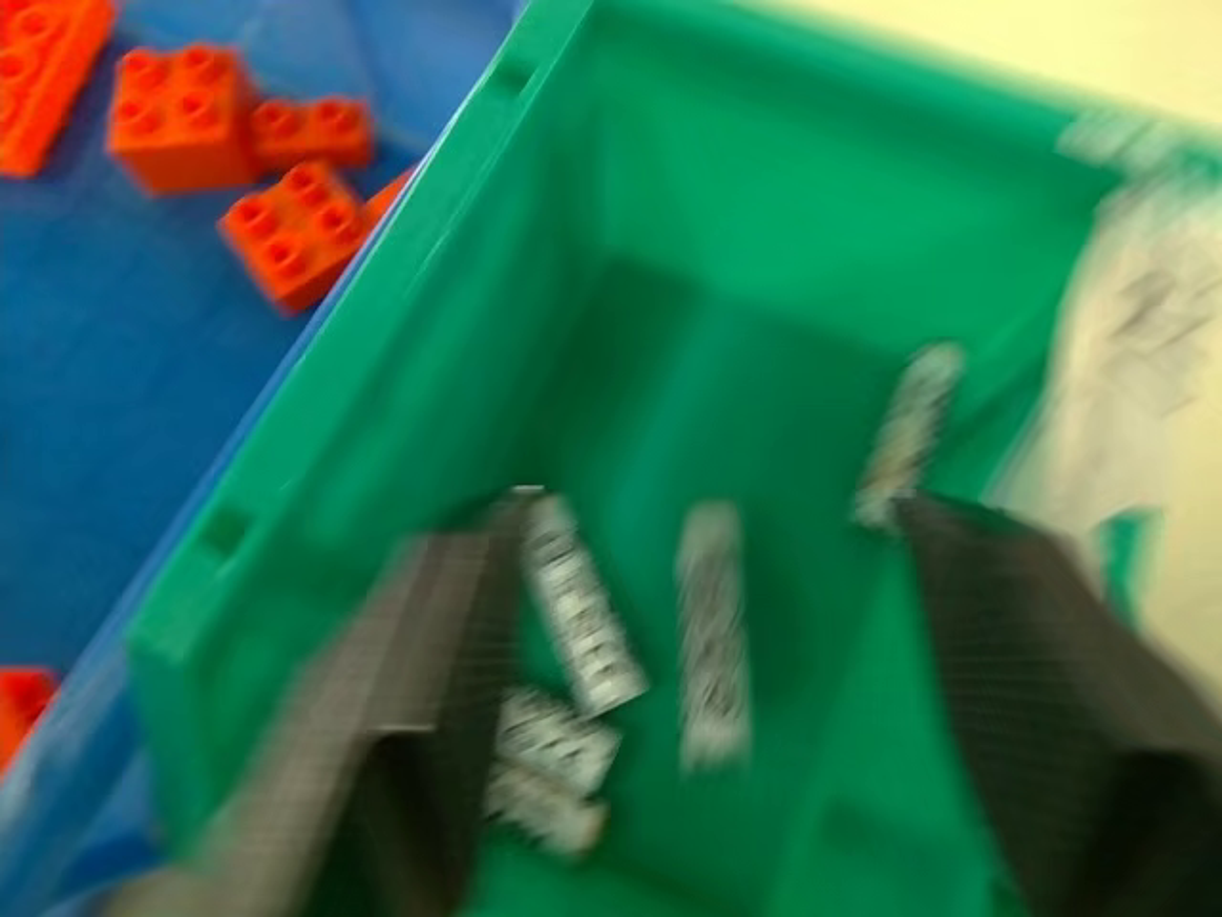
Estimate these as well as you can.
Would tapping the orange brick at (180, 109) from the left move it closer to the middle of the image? yes
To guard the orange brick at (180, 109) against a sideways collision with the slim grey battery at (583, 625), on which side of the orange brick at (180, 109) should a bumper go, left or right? right
